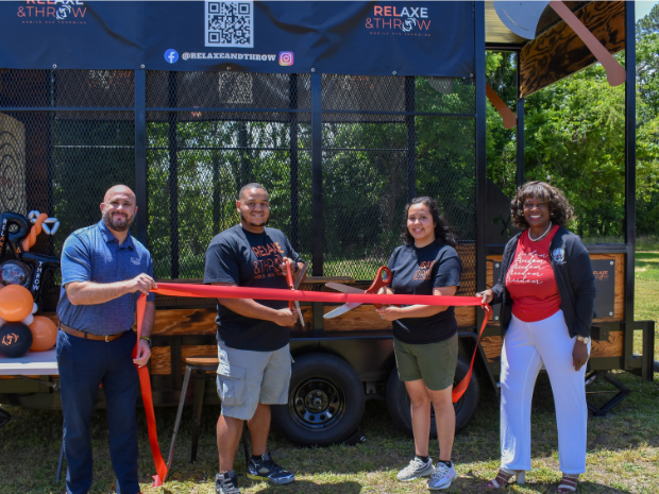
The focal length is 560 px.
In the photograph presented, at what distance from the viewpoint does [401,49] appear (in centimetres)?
450

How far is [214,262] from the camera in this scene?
3267mm

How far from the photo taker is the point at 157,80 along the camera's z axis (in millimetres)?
4755

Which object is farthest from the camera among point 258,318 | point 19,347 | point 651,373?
point 651,373

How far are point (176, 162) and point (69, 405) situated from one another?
8.11 ft

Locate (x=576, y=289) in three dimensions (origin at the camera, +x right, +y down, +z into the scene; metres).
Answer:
(1.49, 0.26, 3.36)

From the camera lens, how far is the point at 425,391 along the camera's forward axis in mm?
3592

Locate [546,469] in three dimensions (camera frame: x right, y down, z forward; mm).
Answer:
(1515, 1548, 3842)

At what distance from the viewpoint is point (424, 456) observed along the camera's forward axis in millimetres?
3716

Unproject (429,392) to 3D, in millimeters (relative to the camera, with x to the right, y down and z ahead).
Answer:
(642, 930, 3551)

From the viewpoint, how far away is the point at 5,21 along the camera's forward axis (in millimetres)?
4287

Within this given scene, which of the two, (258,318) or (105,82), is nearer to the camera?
(258,318)

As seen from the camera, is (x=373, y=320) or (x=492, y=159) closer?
(x=373, y=320)

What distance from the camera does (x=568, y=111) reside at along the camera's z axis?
1897cm

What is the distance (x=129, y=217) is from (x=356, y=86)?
2.31 meters

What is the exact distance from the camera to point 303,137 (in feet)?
15.4

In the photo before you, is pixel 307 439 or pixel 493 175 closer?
pixel 307 439

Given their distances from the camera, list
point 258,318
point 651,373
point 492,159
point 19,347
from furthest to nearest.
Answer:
point 492,159
point 651,373
point 19,347
point 258,318

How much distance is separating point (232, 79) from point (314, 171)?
113cm

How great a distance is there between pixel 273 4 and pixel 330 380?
116 inches

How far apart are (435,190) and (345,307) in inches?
62.3

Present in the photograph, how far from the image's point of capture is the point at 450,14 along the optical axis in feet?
14.9

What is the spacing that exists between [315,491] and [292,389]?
87 centimetres
